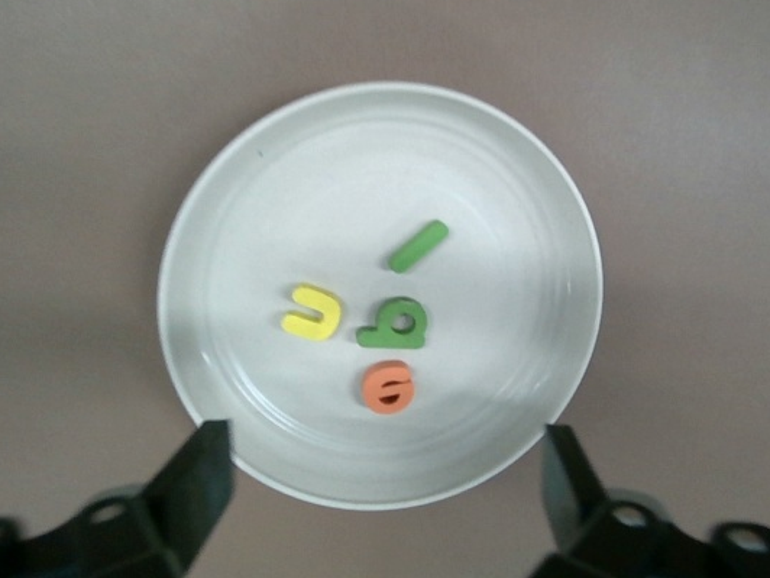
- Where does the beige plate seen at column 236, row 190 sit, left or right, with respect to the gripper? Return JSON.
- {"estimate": "left"}
